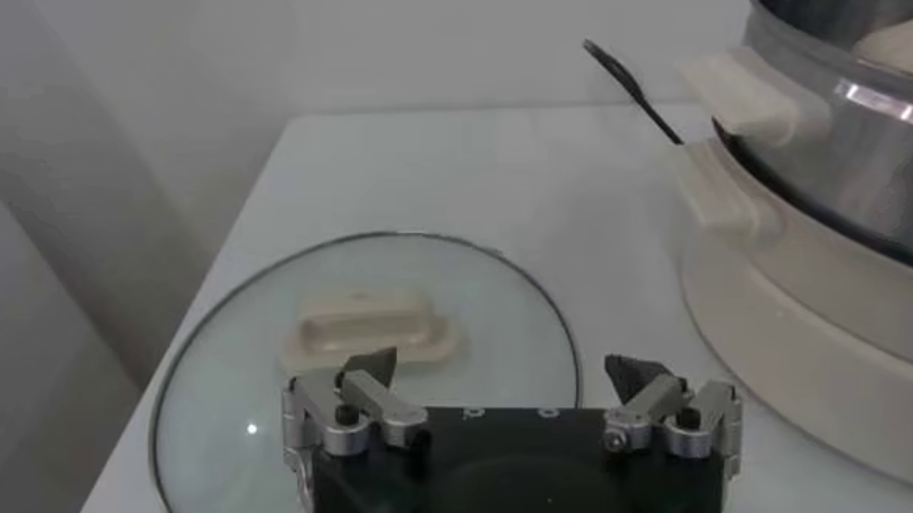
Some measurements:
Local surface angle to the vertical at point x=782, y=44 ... 7°
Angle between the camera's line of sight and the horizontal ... 42°
